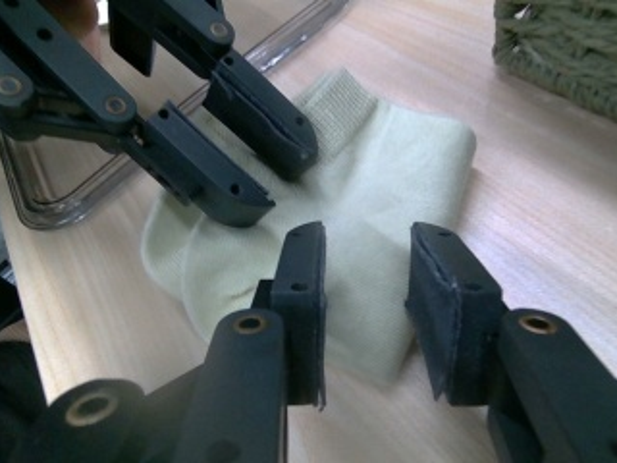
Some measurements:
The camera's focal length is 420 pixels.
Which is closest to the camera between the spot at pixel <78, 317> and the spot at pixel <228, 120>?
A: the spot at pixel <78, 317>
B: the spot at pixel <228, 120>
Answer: B
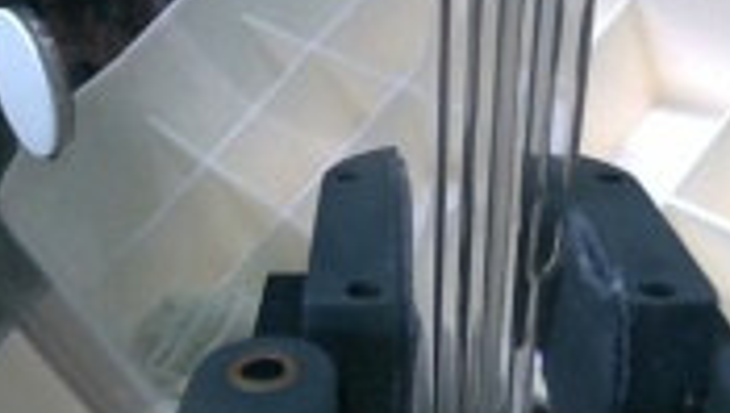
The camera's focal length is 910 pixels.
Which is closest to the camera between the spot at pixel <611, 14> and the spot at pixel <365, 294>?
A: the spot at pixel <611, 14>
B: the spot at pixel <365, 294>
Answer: B
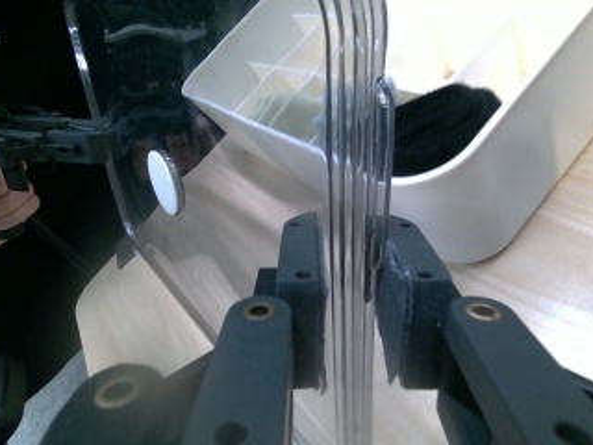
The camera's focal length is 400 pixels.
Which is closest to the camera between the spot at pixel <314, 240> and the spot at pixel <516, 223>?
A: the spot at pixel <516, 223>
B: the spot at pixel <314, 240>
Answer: B
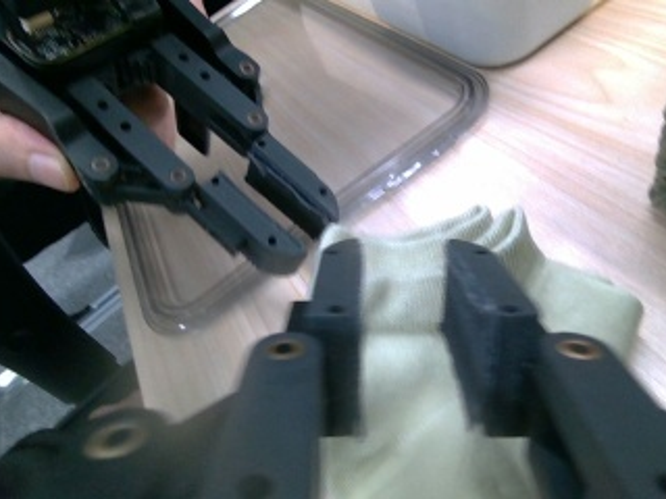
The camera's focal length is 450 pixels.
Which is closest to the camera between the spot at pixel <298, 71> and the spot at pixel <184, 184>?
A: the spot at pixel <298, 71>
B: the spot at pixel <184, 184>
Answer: B
